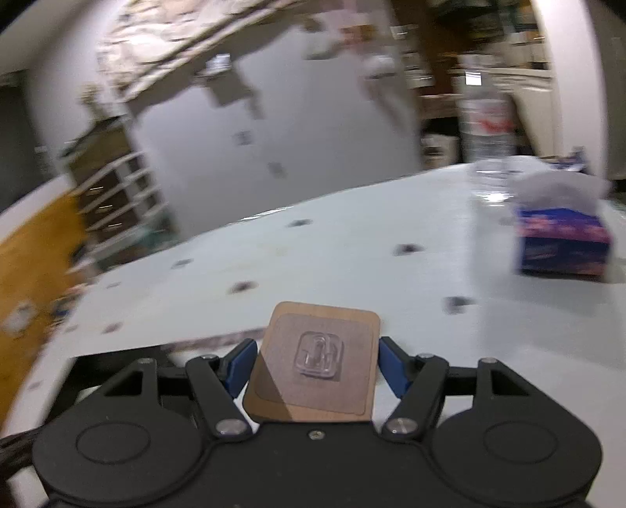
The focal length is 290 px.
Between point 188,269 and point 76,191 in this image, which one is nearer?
point 188,269

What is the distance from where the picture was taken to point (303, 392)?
10.7 cm

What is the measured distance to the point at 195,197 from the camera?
3.850 feet

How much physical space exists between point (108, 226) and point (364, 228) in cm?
112.6

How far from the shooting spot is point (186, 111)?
952mm

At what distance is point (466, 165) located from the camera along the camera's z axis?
50.7cm

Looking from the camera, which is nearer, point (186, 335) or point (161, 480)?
point (161, 480)

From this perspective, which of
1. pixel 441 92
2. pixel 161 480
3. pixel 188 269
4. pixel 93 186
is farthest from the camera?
pixel 441 92

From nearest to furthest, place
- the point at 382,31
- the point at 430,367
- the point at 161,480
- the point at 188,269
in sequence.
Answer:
the point at 161,480
the point at 430,367
the point at 188,269
the point at 382,31

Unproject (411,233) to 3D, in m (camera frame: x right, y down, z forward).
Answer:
(0.124, -0.051, 0.378)

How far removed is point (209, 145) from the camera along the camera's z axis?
1042 mm

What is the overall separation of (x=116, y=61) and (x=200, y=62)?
0.40m

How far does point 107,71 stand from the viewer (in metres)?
0.76

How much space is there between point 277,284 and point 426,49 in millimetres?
3274

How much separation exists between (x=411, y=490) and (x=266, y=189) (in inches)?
47.11

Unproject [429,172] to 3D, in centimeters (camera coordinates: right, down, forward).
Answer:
(21.8, -19.5, 52.6)

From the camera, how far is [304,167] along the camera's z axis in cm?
109.7

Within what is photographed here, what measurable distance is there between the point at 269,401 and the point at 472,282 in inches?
9.73

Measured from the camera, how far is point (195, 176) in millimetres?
1118

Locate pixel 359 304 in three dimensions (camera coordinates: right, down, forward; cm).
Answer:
(4.2, 3.6, 30.3)

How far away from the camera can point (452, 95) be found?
833 mm

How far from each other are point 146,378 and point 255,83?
1.12 meters
